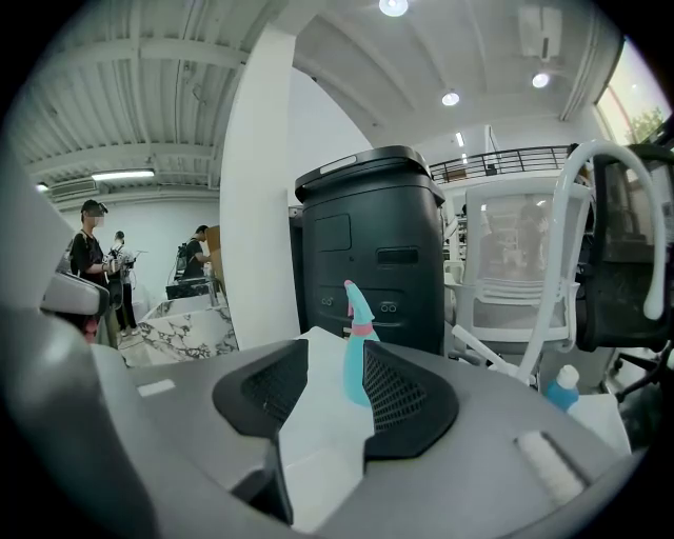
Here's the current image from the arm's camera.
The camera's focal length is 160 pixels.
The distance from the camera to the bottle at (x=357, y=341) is 21.8 cm.
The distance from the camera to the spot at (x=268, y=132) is 50.8 cm.
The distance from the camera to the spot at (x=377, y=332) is 49.2 cm.
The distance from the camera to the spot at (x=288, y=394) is 7.3 cm.
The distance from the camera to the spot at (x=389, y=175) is 44.4 cm.
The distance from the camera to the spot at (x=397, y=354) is 7.2 cm.
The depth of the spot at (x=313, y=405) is 20.1 cm.
